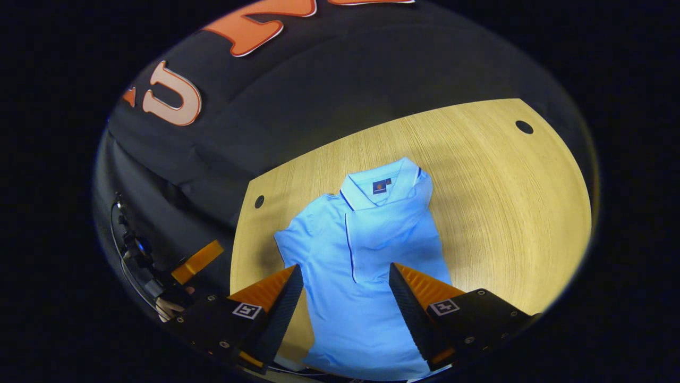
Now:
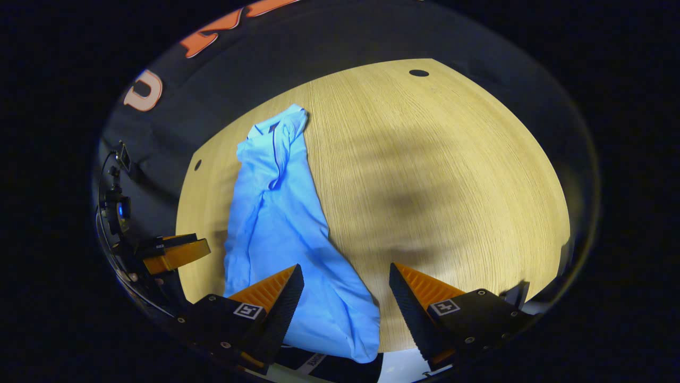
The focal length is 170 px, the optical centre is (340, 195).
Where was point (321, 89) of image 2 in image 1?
[429, 133]
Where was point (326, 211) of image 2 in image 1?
hidden
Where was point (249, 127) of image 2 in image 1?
[337, 174]
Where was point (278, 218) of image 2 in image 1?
hidden
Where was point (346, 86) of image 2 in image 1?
[459, 136]
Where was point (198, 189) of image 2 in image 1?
[266, 235]
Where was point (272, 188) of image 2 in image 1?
hidden
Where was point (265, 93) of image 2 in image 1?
[350, 125]
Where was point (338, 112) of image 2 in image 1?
[467, 182]
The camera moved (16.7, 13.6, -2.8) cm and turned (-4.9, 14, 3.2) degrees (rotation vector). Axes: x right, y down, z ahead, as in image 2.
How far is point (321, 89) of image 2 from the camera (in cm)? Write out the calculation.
Same point in image 1: (429, 133)
Lens distortion: too large to triangulate
Depth by eye ≈ 39.2 cm
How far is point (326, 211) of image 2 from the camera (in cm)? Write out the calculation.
Same point in image 1: hidden, so can't triangulate
Depth by eye ≈ 24.2 cm
